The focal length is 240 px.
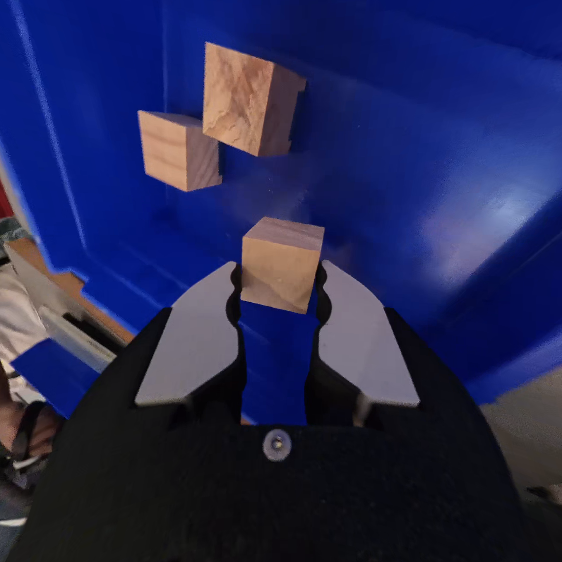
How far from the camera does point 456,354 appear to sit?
0.143 m

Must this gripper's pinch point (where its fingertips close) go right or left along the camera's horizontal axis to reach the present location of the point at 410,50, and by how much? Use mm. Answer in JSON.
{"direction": "right", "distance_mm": 62}

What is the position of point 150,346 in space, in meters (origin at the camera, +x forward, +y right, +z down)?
(0.076, -0.042, 0.021)

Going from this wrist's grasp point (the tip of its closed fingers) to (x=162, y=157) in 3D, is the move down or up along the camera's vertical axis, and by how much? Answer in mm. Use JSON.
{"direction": "up", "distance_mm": 73}

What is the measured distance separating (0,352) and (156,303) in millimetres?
892

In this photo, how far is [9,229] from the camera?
79.8 cm

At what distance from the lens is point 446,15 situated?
0.327ft

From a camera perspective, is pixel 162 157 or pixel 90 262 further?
pixel 90 262

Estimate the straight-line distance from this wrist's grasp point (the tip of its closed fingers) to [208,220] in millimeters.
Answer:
109

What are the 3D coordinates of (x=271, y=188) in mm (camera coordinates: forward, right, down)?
(175, -7, -69)

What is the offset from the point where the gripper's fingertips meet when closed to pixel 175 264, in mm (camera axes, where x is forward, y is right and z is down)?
(70, -94, -6)

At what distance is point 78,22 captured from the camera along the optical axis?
124 millimetres

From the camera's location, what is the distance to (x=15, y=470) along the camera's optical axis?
37.9 centimetres

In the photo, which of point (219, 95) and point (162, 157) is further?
point (162, 157)

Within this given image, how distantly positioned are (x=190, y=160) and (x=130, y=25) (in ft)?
0.270

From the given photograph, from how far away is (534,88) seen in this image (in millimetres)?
99

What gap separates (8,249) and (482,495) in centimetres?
69.8

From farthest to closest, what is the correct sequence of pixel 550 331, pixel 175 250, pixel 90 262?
pixel 175 250 > pixel 90 262 > pixel 550 331

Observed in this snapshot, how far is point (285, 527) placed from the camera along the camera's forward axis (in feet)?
0.128

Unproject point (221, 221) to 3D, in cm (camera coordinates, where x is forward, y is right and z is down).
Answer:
(21.2, -5.3, -5.3)

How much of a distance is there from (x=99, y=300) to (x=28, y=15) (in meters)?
0.153

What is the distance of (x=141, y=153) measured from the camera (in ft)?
0.616

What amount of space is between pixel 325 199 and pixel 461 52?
0.287 ft

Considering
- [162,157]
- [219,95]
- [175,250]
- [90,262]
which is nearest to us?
[219,95]

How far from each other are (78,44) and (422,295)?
0.827 ft

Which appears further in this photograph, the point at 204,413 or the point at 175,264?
the point at 175,264

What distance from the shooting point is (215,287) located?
10.4cm
